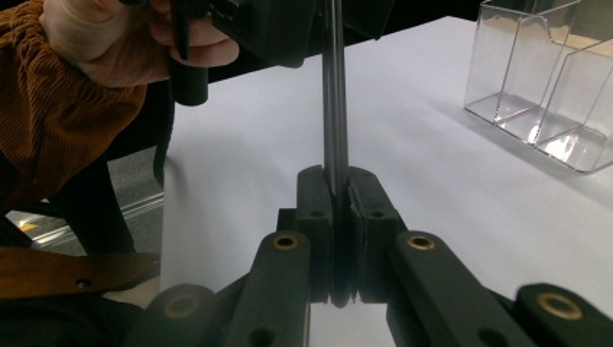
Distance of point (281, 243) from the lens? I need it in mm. 72
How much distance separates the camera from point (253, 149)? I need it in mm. 331
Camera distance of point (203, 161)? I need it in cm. 32.9
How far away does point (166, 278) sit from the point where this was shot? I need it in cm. 22.2
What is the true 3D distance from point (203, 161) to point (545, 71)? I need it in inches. 12.1
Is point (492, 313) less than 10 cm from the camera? Yes
